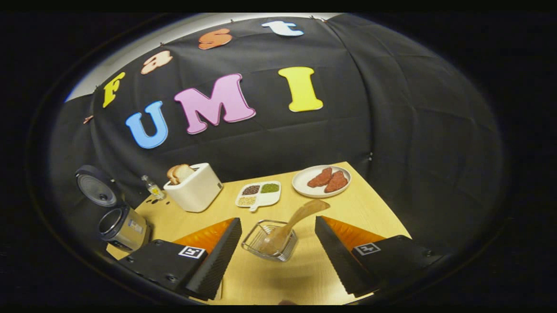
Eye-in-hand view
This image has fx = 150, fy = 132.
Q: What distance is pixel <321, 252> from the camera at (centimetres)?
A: 22.2 cm
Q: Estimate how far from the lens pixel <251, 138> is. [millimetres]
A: 651 mm
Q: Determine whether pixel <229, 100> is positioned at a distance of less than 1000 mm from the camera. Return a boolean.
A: true
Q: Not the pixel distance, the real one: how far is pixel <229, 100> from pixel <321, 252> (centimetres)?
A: 67.9 cm
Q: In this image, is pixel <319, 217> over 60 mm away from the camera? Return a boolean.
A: true
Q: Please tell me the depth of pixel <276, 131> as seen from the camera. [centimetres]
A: 64.0 cm
